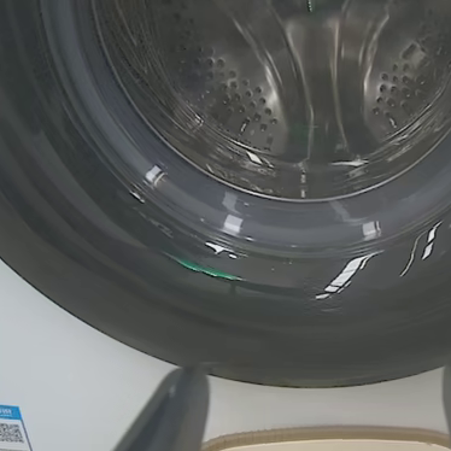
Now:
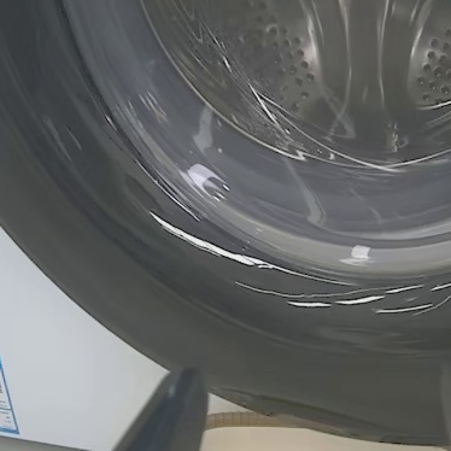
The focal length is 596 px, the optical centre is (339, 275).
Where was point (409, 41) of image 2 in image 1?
[360, 78]
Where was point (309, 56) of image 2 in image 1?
[271, 102]
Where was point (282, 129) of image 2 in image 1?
[254, 167]
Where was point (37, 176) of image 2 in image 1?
[42, 238]
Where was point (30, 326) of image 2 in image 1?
[45, 376]
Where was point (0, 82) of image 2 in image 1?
[3, 161]
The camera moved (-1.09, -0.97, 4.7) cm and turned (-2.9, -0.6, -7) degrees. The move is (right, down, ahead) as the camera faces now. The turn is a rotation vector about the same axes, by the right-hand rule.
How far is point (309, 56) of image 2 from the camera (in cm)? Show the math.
Match in image 1: (271, 102)
Lens distortion: small
With the camera's turn undone = (271, 102) rotated by (2.9, 0.6, 7) degrees = (300, 62)
Disparity in x = 300 - 309 = -9 px, too small to triangulate
Estimated depth ~ 35.9 cm
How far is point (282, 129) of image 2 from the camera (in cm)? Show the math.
Match in image 1: (254, 167)
Lens distortion: small
With the camera's turn undone = (254, 167) rotated by (2.9, 0.6, 7) degrees = (275, 126)
Disparity in x = 275 - 282 = -7 px, too small to triangulate
Estimated depth ~ 38.0 cm
